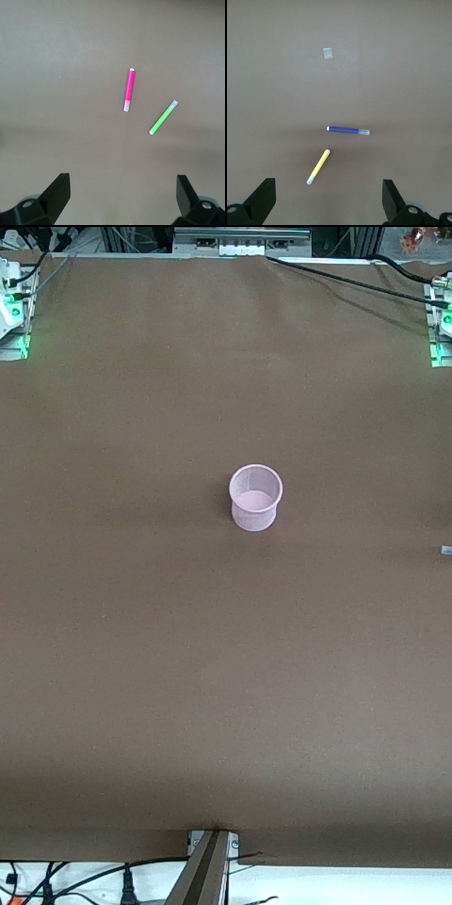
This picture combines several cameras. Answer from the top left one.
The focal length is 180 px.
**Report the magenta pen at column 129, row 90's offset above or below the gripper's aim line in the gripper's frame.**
up 8.2cm

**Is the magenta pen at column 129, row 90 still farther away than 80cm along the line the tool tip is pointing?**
no

